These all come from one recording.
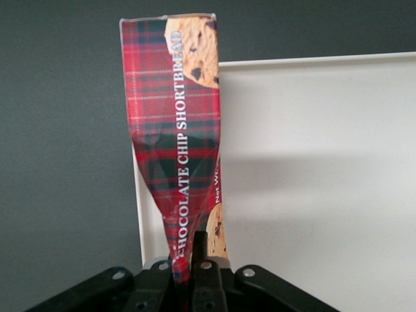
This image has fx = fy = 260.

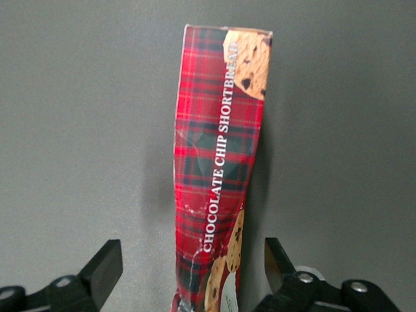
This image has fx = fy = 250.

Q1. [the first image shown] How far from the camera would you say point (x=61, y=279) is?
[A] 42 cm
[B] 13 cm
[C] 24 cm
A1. C

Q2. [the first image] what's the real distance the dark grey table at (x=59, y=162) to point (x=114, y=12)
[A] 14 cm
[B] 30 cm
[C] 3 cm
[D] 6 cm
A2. A

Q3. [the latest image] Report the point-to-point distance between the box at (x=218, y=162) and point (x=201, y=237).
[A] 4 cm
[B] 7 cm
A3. A

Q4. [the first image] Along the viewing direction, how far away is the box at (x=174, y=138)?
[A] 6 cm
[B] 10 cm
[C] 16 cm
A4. B

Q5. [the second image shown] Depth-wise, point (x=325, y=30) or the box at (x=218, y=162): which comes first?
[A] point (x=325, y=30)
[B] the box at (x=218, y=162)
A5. B

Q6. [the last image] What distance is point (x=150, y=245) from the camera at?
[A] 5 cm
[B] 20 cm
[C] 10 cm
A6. B

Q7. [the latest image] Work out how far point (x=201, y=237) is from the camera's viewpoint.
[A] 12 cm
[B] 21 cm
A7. A

